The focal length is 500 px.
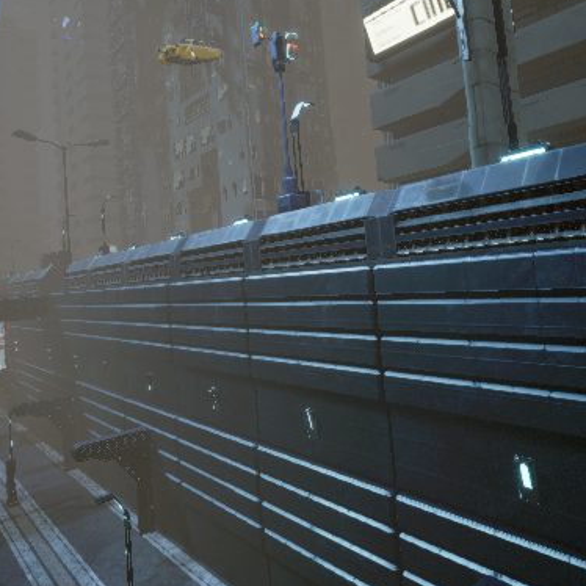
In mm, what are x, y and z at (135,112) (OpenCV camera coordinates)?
(-17256, -19874, 51892)

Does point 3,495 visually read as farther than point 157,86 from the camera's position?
No

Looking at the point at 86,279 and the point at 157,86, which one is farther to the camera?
the point at 157,86

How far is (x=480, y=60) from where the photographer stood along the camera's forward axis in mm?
13726

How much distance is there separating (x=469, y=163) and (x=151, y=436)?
20739 mm

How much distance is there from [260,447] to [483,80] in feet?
45.3

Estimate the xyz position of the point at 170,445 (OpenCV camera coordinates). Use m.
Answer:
(-5.74, 6.89, 23.66)

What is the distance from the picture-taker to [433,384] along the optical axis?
12.7m

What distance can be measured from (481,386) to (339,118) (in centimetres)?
6953

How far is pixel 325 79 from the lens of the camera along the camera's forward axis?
1944 inches

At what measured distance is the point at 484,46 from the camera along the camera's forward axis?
13638 mm

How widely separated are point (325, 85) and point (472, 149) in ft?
128

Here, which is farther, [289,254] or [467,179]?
[289,254]

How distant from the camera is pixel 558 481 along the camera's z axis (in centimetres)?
1097

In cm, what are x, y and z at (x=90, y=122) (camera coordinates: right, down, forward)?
(-2940, -2470, 6843)

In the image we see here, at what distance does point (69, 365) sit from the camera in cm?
3531

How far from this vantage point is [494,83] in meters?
14.0

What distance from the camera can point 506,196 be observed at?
11.3 m

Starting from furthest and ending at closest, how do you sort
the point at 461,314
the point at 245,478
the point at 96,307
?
1. the point at 96,307
2. the point at 245,478
3. the point at 461,314

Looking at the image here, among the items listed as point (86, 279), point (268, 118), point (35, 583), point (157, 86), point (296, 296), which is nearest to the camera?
point (296, 296)

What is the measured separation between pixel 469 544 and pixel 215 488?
1120 centimetres

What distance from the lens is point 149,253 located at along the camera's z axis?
2553 cm

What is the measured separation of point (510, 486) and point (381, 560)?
4741mm
